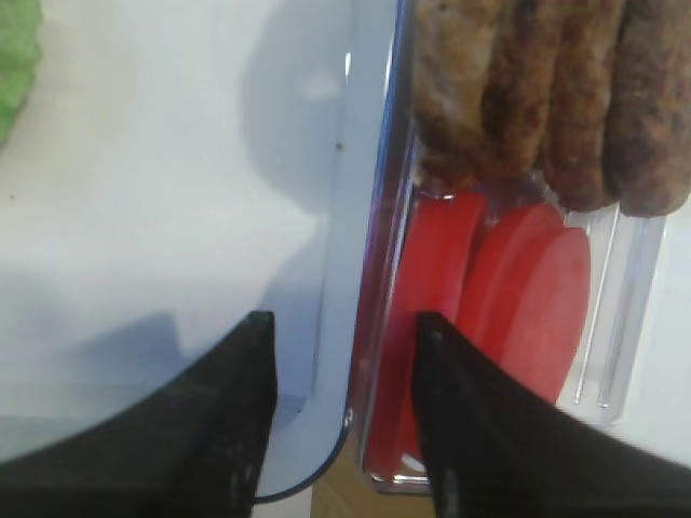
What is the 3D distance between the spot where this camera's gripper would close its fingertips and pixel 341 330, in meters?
0.07

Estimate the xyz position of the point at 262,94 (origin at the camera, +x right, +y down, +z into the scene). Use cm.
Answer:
(-2.9, -5.0, 17.8)

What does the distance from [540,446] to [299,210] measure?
0.13 meters

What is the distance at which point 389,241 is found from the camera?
147 millimetres

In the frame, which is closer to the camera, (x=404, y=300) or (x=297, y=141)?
(x=404, y=300)

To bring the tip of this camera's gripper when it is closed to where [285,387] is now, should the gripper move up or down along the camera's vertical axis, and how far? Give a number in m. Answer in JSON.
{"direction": "down", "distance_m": 0.027}

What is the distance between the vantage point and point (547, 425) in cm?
7.1

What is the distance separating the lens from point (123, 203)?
17.3cm

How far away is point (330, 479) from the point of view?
0.19m

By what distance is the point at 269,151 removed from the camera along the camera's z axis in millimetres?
180

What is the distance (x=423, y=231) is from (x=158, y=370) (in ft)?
0.35

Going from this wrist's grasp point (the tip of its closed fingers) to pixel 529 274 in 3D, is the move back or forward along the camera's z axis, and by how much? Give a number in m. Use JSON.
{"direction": "forward", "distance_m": 0.034}

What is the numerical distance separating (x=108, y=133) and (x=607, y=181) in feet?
0.51

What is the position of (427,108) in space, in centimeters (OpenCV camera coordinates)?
(1.7, -2.8, 11.2)

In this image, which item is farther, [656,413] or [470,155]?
[656,413]

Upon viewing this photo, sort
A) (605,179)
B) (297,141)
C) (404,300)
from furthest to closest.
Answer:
(297,141), (605,179), (404,300)

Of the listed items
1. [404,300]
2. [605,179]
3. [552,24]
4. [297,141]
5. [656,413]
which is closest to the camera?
[552,24]

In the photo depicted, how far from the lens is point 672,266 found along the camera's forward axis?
8.79 inches

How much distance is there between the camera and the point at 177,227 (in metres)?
0.18

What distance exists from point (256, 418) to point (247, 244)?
0.294 ft

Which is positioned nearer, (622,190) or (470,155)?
(470,155)

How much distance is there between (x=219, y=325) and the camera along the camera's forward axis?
183 millimetres

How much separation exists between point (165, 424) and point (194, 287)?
113 millimetres

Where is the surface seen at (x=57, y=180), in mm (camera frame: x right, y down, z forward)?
(-92, -20, 168)

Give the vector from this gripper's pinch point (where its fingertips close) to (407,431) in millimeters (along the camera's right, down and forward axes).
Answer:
(16, 26, 20)

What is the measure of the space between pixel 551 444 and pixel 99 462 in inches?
2.08

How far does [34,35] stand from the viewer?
0.14 meters
